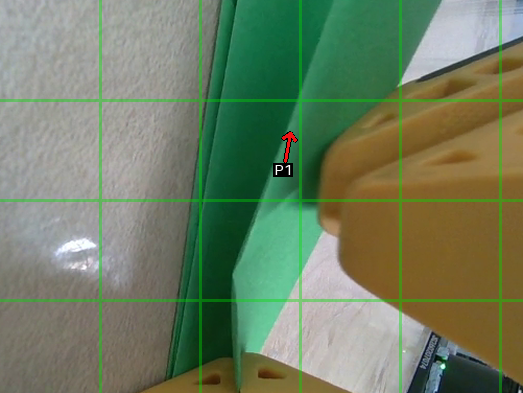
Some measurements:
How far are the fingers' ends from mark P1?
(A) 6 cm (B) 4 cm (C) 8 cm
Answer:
A
